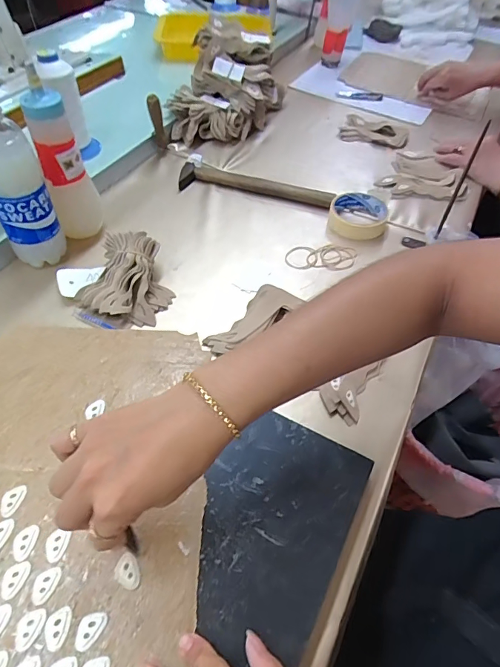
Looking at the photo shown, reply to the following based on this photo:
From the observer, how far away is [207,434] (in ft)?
0.873

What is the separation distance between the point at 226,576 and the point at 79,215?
472 mm

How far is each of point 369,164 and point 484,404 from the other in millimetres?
634

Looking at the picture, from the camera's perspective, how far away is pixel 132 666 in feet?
0.936

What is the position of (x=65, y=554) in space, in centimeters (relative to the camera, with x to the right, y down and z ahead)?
(-14.4, 17.2, 32.6)

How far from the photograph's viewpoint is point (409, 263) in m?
0.315

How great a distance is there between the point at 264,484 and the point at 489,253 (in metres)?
0.253

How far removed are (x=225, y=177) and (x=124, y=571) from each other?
574 mm

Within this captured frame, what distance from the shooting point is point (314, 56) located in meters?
1.116

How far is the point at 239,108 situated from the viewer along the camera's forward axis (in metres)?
0.760

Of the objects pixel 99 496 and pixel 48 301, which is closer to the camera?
pixel 99 496

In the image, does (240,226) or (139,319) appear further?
(240,226)

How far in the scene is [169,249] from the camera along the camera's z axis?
583 mm

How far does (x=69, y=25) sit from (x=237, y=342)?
107.0 centimetres

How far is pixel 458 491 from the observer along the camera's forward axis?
0.774 metres

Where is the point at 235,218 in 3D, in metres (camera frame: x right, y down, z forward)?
(-0.022, -0.174, 0.649)

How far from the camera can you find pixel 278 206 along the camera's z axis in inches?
26.51

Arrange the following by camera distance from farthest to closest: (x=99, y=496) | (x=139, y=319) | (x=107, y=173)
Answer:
(x=107, y=173) → (x=139, y=319) → (x=99, y=496)

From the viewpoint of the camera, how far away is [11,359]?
43.8 centimetres

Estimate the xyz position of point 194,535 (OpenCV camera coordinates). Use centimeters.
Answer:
(-4.5, 16.4, 34.2)

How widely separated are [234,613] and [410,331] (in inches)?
9.76

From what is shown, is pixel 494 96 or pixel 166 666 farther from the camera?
pixel 494 96

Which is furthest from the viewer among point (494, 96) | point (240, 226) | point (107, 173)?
point (494, 96)
